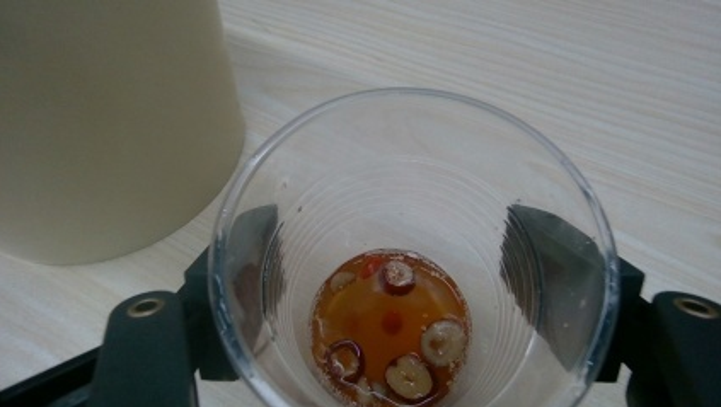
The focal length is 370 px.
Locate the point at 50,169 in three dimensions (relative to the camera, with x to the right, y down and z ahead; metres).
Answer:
(-0.099, -0.011, 0.117)

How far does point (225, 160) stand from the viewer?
0.587 feet

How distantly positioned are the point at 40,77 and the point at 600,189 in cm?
22.4

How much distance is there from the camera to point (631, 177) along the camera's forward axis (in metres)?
0.189

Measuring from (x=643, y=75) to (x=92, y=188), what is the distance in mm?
302

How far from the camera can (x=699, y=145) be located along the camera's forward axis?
7.96 inches

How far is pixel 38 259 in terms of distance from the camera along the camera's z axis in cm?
15.6

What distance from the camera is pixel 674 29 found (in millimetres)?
261

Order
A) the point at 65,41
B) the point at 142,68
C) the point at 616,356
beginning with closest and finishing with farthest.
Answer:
the point at 616,356 → the point at 65,41 → the point at 142,68

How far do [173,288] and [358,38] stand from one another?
19.2cm

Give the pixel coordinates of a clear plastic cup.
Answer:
(413, 256)

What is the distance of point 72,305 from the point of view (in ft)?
0.494

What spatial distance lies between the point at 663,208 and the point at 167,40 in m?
0.226

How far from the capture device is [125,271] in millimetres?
159

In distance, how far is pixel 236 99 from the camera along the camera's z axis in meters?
0.182

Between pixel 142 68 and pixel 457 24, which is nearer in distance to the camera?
pixel 142 68

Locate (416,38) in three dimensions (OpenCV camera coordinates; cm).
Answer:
(3.8, -11.2, 25.1)

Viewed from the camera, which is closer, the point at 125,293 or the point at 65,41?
the point at 65,41
